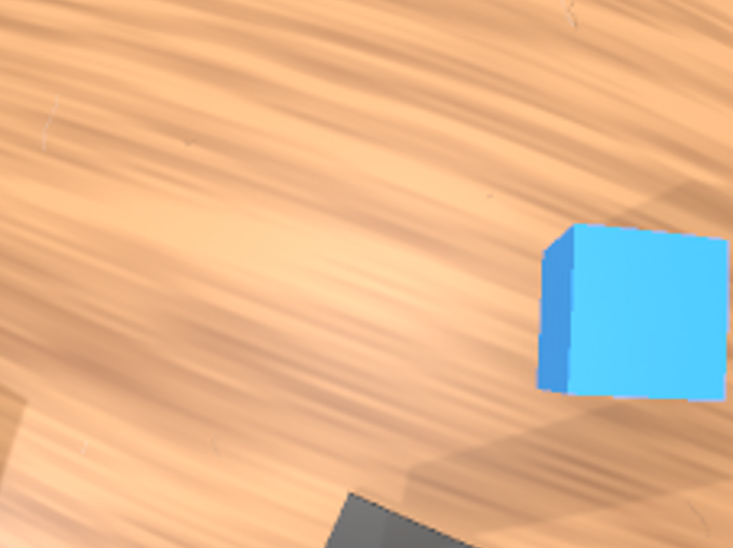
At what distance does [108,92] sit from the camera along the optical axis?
168 mm

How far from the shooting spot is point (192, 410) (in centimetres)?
15.5

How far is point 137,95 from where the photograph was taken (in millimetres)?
167

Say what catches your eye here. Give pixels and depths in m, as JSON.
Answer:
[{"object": "cube", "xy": [634, 316], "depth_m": 0.120}]

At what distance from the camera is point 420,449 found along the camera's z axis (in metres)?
0.150

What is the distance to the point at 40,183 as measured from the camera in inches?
6.52

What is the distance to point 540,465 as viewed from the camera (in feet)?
0.485

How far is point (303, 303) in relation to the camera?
156 millimetres

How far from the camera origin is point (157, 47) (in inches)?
6.63
